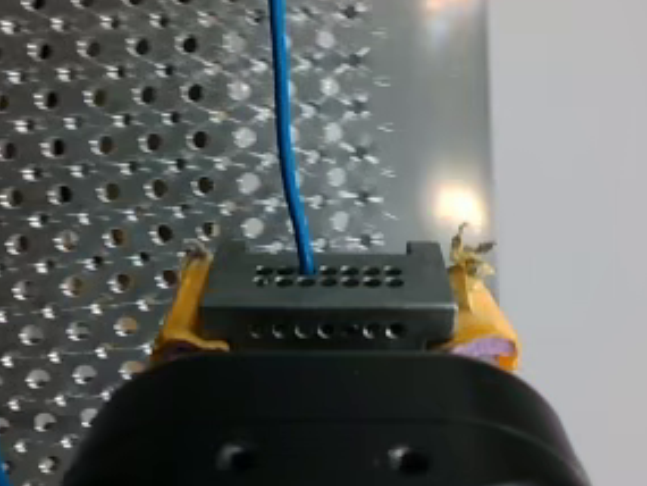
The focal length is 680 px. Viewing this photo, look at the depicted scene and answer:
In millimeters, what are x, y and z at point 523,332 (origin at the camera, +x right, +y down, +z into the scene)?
(99, 44, 336)

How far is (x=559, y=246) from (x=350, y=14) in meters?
0.149

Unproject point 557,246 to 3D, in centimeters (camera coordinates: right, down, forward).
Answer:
(11.4, 0.2, 33.3)

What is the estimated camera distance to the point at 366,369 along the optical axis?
8.5 cm

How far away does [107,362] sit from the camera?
1.001ft

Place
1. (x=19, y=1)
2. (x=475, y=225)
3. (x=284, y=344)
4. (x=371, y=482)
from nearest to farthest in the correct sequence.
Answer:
1. (x=371, y=482)
2. (x=284, y=344)
3. (x=19, y=1)
4. (x=475, y=225)

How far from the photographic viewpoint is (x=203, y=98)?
29.5cm

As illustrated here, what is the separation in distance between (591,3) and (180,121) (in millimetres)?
197

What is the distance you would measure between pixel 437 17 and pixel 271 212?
0.114m

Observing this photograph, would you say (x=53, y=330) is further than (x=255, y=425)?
Yes

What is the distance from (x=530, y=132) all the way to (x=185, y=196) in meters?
0.164

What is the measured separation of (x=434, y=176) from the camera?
31.1 centimetres

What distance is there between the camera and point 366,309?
11.6 cm

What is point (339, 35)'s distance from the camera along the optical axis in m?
0.298

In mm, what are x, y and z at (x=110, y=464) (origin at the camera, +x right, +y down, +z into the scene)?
(-23, 24, 73)

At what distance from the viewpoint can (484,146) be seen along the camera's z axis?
0.312 metres

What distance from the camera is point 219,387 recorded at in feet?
0.270

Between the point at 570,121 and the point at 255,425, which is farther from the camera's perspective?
the point at 570,121

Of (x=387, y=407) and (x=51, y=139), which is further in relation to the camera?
(x=51, y=139)

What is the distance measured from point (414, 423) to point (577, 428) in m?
0.310

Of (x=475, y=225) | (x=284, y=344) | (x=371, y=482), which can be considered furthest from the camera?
(x=475, y=225)

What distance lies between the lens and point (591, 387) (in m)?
0.348

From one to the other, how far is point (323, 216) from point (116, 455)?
0.237m
